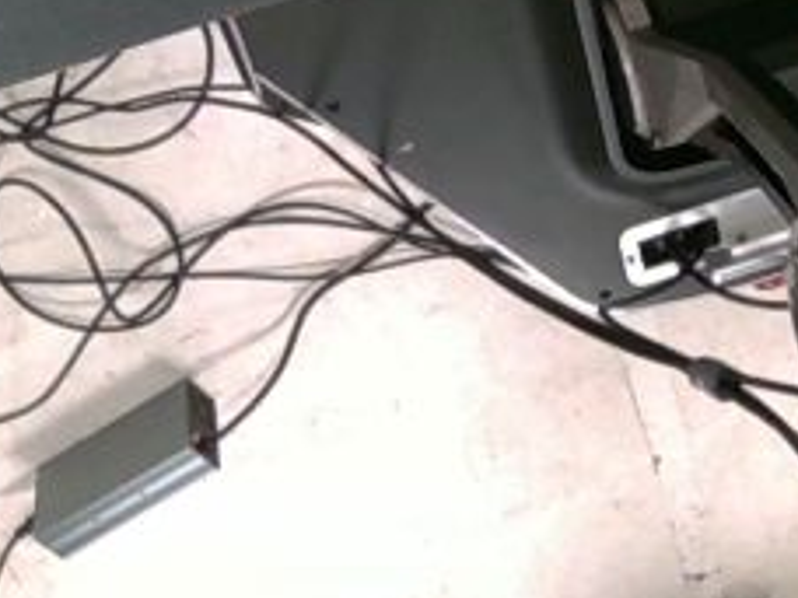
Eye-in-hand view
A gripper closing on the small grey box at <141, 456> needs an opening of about 0.3 feet.
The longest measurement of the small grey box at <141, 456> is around 0.8 feet.
